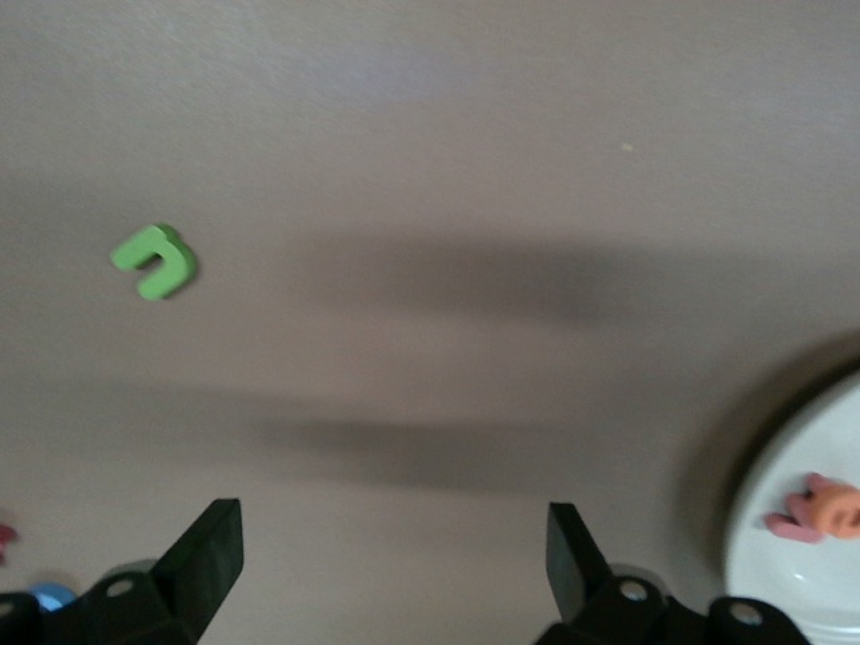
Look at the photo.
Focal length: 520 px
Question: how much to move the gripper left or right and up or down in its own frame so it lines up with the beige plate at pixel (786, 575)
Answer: 19.3 cm to the right / 8.1 cm down

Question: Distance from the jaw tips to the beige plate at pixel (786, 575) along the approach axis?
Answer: 9.0 cm

